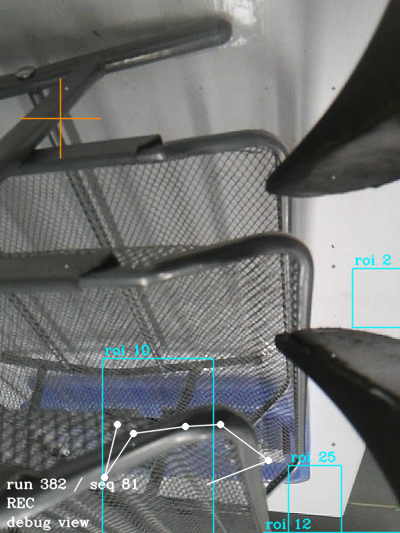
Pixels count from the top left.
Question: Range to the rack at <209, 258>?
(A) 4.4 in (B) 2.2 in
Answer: A

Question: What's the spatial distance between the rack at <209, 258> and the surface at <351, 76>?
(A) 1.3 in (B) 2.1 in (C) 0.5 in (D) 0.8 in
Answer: B

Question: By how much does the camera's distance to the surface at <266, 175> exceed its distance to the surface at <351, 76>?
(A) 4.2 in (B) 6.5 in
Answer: B

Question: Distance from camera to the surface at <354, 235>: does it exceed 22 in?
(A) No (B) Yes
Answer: A

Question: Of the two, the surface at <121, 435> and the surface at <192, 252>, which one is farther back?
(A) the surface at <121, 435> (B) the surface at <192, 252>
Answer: B

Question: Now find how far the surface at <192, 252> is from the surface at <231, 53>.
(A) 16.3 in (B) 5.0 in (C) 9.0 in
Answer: B

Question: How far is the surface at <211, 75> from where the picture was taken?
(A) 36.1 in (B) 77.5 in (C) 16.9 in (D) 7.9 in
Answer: D

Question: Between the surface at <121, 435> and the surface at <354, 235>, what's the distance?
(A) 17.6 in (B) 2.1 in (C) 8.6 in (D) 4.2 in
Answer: C

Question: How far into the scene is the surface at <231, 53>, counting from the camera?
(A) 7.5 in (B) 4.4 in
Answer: A

